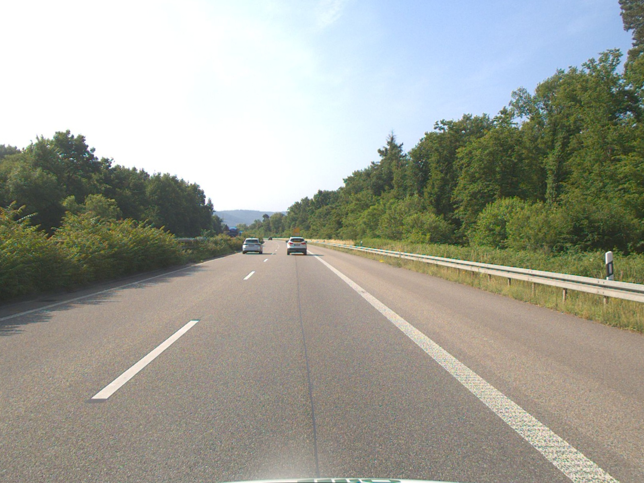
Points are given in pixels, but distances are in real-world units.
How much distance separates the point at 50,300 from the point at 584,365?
41.7ft

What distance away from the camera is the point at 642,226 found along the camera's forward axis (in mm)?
48327

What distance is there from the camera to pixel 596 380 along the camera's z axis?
721cm

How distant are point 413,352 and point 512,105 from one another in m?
73.3

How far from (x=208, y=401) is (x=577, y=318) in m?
9.05

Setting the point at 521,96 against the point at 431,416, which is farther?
the point at 521,96

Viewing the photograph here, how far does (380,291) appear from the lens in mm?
19279

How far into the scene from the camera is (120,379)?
6.96m

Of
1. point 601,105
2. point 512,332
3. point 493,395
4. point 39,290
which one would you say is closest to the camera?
point 493,395

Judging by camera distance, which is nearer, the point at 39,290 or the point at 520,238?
the point at 39,290

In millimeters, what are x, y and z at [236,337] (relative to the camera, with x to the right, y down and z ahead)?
(-1330, 1418, 10067)

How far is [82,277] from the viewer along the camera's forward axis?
19.0 metres

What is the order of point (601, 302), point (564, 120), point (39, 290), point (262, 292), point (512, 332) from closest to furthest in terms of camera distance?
point (512, 332)
point (601, 302)
point (39, 290)
point (262, 292)
point (564, 120)

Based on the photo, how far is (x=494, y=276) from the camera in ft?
70.2

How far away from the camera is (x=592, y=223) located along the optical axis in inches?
1574

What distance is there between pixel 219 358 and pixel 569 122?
201ft

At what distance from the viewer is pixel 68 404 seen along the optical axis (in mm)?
5922

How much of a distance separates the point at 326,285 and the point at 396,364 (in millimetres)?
13136

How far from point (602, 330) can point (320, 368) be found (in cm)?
597

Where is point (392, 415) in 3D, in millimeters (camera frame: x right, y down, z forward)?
(613, 1451, 5685)

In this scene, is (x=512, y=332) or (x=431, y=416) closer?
(x=431, y=416)

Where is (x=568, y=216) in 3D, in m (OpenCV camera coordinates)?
(15.33, -1.46, 40.62)

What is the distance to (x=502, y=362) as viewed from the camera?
828 centimetres
